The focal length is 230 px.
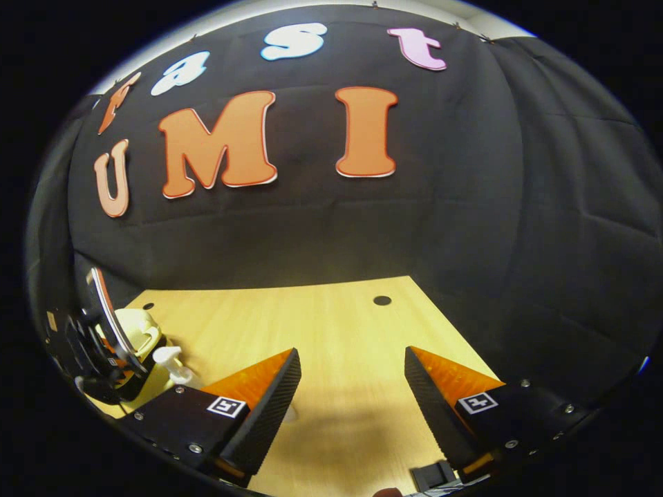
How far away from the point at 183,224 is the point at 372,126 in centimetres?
66.3

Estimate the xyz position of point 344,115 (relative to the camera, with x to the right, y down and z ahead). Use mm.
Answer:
(29, -413, 511)

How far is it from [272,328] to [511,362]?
0.911 metres

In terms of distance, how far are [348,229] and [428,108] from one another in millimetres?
516

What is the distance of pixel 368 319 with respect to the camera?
564 mm

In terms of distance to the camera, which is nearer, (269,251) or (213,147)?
(213,147)

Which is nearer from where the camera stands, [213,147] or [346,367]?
[346,367]

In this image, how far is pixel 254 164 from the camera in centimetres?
54.9

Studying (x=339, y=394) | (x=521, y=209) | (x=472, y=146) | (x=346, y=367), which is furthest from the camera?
(x=472, y=146)

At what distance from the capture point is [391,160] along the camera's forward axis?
1.919 feet

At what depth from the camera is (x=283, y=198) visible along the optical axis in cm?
60.9

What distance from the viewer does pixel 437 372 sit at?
3.93 inches

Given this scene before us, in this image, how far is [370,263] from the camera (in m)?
0.752

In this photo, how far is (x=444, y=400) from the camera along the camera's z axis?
70mm

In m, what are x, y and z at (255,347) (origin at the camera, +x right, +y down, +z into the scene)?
(-0.192, 0.274, 0.480)

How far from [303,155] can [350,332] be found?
1.772 feet

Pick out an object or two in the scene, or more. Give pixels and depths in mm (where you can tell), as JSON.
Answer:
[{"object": "suitcase", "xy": [142, 330]}, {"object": "table", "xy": [318, 324], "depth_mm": 559}, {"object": "pump bottle", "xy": [173, 361]}]

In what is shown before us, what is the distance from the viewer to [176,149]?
1.578 feet
